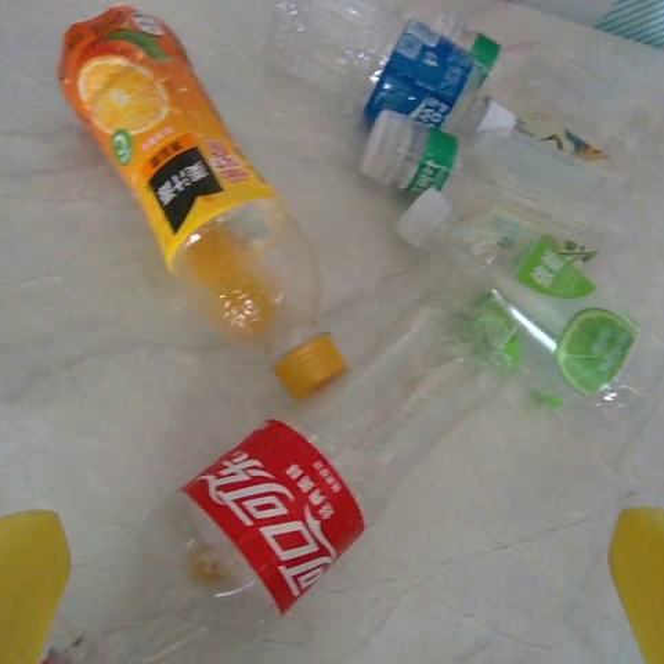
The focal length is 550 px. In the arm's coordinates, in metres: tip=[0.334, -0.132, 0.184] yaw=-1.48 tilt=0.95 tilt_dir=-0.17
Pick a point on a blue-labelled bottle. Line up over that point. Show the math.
Blue-labelled bottle: pixel (418, 69)
Spot straight below the gripper: (209, 575)
Gap right in the image ≈ 0.085 m
Gap up in the image ≈ 0.264 m
Image right, in the arm's axes = (cos(yaw), sin(yaw)) = (cos(-1.48), sin(-1.48)) = (0.091, -0.996)
Image up, in the arm's axes = (-sin(yaw), cos(yaw)) = (0.996, 0.091)
Move = gap right × image right + gap up × image up = 0.085 × (0.091, -0.996) + 0.264 × (0.996, 0.091) = (0.271, -0.061) m
Target = tip + move = (0.334, -0.132) + (0.271, -0.061) = (0.605, -0.193) m
Distance to move = √(0.271² + (-0.061)²) = 0.278 m
Lined up before moving (within 0.02 m)? 0.278 ≥ 0.02, so no
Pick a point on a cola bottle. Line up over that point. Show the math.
Cola bottle: pixel (273, 519)
Spot straight below the gripper: (209, 575)
Gap right in the image ≈ 0.012 m
Gap up in the image ≈ 0.015 m
Image right, in the arm's axes = (cos(yaw), sin(yaw)) = (cos(-1.48), sin(-1.48)) = (0.091, -0.996)
Image up, in the arm's axes = (-sin(yaw), cos(yaw)) = (0.996, 0.091)
Move = gap right × image right + gap up × image up = 0.012 × (0.091, -0.996) + 0.015 × (0.996, 0.091) = (0.016, -0.011) m
Target = tip + move = (0.334, -0.132) + (0.016, -0.011) = (0.350, -0.143) m
Distance to move = √(0.016² + (-0.011)²) = 0.019 m
Lined up before moving (within 0.02 m)? 0.019 < 0.02, so yes
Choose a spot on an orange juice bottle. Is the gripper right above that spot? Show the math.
Orange juice bottle: pixel (176, 166)
Spot straight below the gripper: (209, 575)
Gap right in the image ≈ -0.038 m
Gap up in the image ≈ 0.161 m
Image right, in the arm's axes = (cos(yaw), sin(yaw)) = (cos(-1.48), sin(-1.48)) = (0.091, -0.996)
Image up, in the arm's axes = (-sin(yaw), cos(yaw)) = (0.996, 0.091)
Move = gap right × image right + gap up × image up = -0.038 × (0.091, -0.996) + 0.161 × (0.996, 0.091) = (0.157, 0.052) m
Target = tip + move = (0.334, -0.132) + (0.157, 0.052) = (0.491, -0.080) m
Distance to move = √(0.157² + 0.052²) = 0.165 m
Lined up (within 0.02 m)? 0.165 ≥ 0.02, so no
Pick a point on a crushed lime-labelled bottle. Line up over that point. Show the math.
Crushed lime-labelled bottle: pixel (563, 339)
Spot straight below the gripper: (209, 575)
Gap right in the image ≈ 0.158 m
Gap up in the image ≈ 0.107 m
Image right, in the arm's axes = (cos(yaw), sin(yaw)) = (cos(-1.48), sin(-1.48)) = (0.091, -0.996)
Image up, in the arm's axes = (-sin(yaw), cos(yaw)) = (0.996, 0.091)
Move = gap right × image right + gap up × image up = 0.158 × (0.091, -0.996) + 0.107 × (0.996, 0.091) = (0.121, -0.148) m
Target = tip + move = (0.334, -0.132) + (0.121, -0.148) = (0.455, -0.280) m
Distance to move = √(0.121² + (-0.148)²) = 0.191 m
Lined up before moving (within 0.02 m)? 0.191 ≥ 0.02, so no
